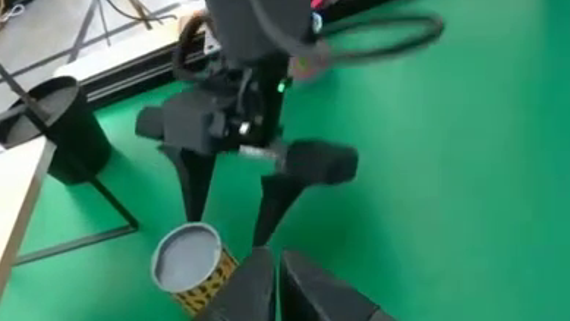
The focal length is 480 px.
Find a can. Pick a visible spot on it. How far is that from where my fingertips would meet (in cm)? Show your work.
Where the fingertips would meet: at (276, 267), depth ≈ 11.0 cm
Can: at (188, 266), depth ≈ 37.9 cm
Forward = object depth - fingertip depth = 37.9 - 11.0 = 26.9 cm
Right of the fingertips ≈ -4.6 cm
Down from the fingertips ≈ 4.6 cm
Straight-line distance = √(forward² + right² + down²) = √(26.9² + (-4.6)² + 4.6²) = 27.7 cm
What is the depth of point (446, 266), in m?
0.345
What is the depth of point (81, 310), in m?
0.468
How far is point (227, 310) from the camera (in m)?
0.073
